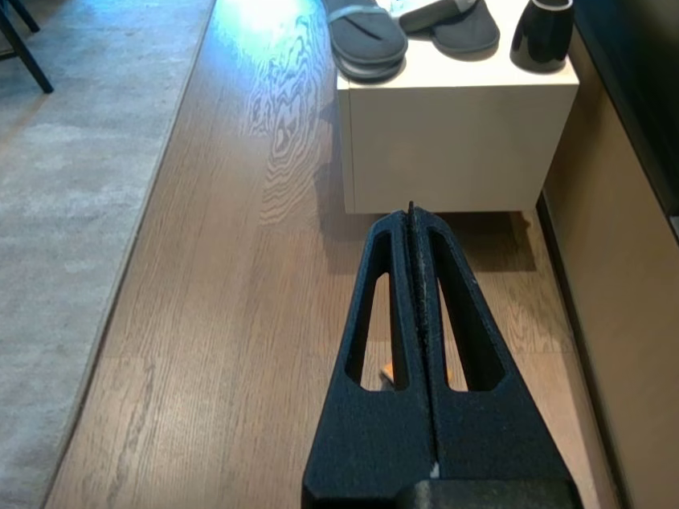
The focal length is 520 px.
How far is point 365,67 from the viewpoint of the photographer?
79.9 cm

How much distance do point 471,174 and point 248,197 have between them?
1.770 ft

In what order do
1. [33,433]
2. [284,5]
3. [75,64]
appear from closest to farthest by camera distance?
[33,433] < [75,64] < [284,5]

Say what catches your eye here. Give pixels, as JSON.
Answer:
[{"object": "cloth", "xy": [387, 371]}]

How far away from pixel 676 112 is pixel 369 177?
19.73 inches

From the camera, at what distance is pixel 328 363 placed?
0.993 metres

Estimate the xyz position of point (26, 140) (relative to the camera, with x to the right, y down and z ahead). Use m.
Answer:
(-0.830, -0.302, 1.384)

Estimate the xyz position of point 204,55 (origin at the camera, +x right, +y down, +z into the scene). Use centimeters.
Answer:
(-41.9, -61.5, 159.2)

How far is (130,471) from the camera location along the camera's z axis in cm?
87.2

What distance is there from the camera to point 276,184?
1252 millimetres

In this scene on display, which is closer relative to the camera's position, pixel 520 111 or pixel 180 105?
pixel 520 111

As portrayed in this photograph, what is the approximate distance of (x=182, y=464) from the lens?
0.872 m

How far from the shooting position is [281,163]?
1.295 meters

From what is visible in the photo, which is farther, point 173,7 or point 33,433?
point 173,7

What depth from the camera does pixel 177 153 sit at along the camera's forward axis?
4.362 ft

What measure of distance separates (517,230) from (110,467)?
3.018ft

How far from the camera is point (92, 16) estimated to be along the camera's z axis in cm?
176.2

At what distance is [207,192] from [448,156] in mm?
610
